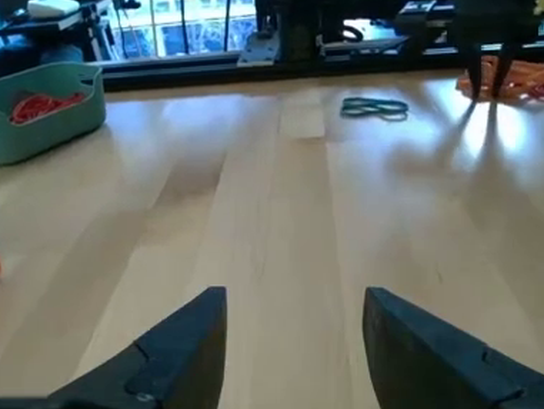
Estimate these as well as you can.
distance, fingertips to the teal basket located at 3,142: 41.8 cm
